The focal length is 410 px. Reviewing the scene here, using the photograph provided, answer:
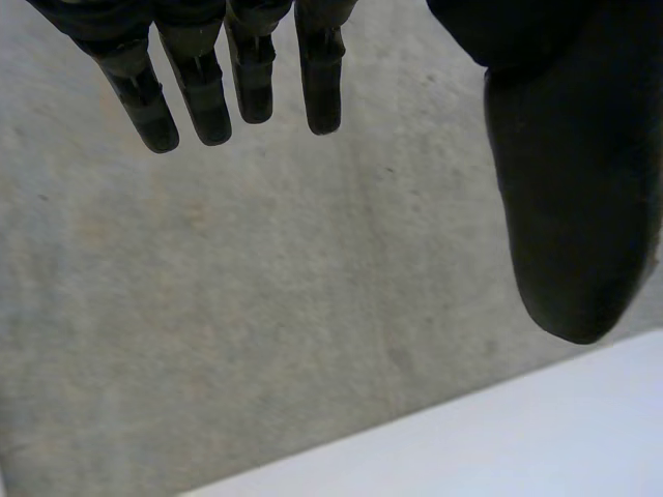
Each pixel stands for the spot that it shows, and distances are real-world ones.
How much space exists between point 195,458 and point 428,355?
0.414 meters

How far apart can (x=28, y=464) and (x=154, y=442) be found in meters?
0.162

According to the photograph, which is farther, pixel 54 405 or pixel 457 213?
pixel 457 213

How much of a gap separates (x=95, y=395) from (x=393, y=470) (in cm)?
43.5

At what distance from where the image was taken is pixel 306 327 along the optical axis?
65.9 cm

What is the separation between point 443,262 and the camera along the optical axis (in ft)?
2.380

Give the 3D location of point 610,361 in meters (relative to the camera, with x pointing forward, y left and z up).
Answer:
(0.752, -0.519, -0.206)

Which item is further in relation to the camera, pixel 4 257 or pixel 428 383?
pixel 428 383

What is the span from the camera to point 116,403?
23.08 inches

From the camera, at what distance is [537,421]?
0.605m

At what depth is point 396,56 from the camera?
699mm

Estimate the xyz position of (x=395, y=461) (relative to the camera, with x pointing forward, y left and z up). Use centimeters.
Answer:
(58.1, -9.0, -30.1)

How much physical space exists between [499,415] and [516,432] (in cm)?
5.4

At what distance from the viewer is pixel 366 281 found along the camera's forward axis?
68.6 centimetres

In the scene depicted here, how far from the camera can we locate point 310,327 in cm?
66.1

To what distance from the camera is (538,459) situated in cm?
51.8

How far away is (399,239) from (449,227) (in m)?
0.100

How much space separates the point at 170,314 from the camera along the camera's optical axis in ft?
1.982

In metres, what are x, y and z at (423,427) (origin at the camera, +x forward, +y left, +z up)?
(0.658, -0.147, -0.285)

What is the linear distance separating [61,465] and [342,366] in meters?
0.428

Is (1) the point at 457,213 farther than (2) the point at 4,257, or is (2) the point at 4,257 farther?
(1) the point at 457,213
